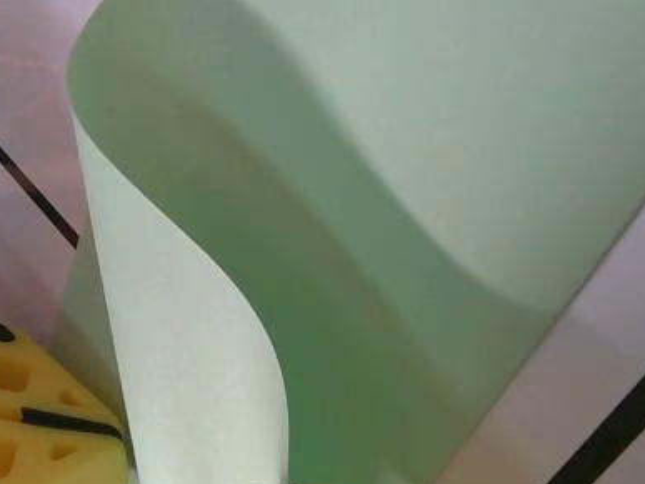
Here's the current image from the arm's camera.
**Question:** I'd like to know the distance between the paper at (444, 129) and the surface at (149, 449). In m, please.
**Answer:** approximately 0.088 meters

**Question:** Measure how far the surface at (34, 399) and the surface at (189, 443) are from each other. In m, please.
**Answer:** approximately 0.039 meters

**Question:** Now find how far the surface at (360, 314) is from the surface at (150, 331). In m, please.
**Answer:** approximately 0.046 meters

**Question:** So how far away from us is the surface at (150, 331) in this picture (m)?
**Answer:** approximately 0.126 meters

**Question:** I'd like to know how much farther the surface at (34, 399) is than the surface at (504, 356) from where the camera is. In m, please.
**Answer:** approximately 0.046 meters

**Question:** Could you figure out which of the surface at (189, 443) and the paper at (444, 129) is farther away?
**Answer:** the surface at (189, 443)

